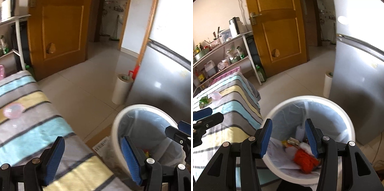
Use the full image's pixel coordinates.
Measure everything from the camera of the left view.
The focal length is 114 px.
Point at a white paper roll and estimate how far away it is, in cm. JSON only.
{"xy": [121, 89], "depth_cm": 87.5}
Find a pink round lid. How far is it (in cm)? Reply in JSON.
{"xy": [13, 110], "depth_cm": 17.6}
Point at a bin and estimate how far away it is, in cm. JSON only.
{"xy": [117, 122], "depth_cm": 27.4}
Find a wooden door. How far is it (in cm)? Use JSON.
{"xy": [57, 28], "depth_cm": 89.4}
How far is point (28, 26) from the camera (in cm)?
67.0
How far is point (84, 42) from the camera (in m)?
1.289
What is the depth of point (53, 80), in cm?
115.6
